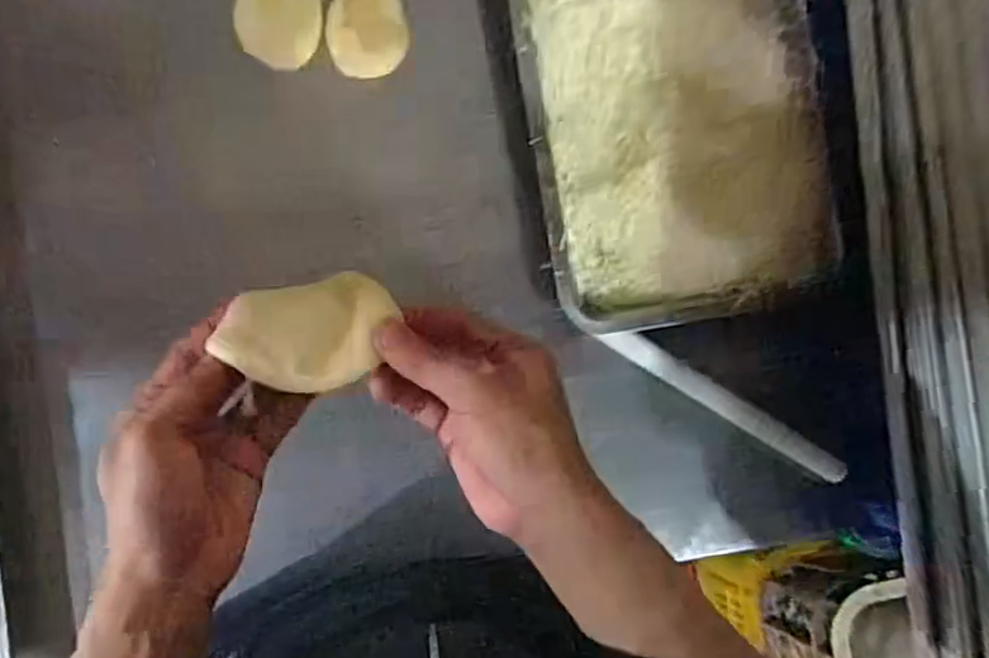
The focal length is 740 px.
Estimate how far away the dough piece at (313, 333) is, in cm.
37.3
